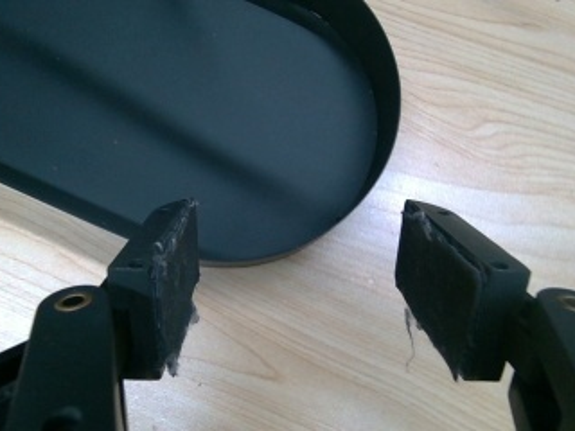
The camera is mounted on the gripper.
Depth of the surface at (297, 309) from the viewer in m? 0.177 meters
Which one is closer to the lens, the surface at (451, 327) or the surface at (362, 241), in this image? the surface at (451, 327)
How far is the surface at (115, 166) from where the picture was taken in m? 0.182 meters
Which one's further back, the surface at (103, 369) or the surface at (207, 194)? the surface at (207, 194)
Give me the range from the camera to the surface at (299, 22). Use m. 0.209 meters
